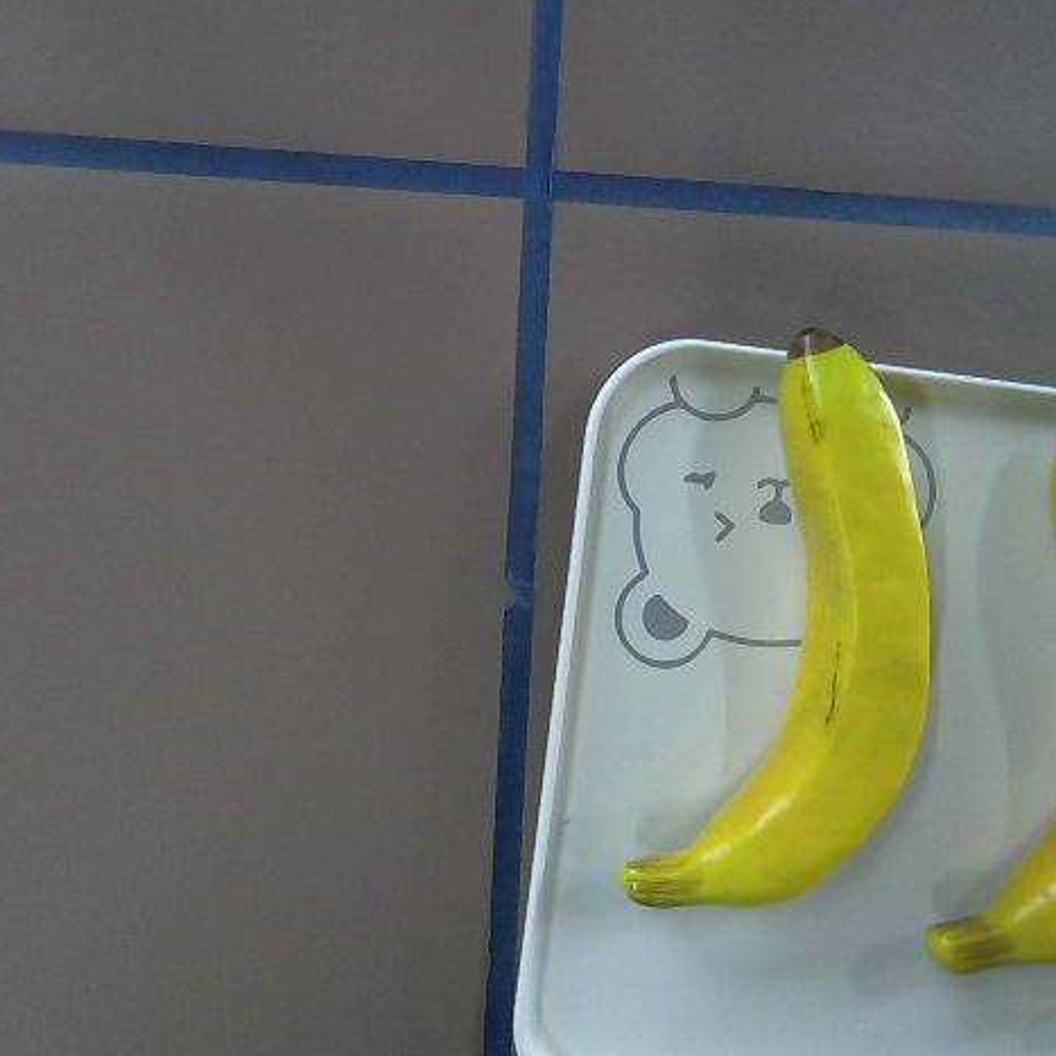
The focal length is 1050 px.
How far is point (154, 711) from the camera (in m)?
0.345
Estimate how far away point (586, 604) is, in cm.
35.5
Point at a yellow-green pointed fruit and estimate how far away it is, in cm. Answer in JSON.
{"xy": [833, 774], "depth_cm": 33.7}
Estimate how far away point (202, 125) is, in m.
0.334
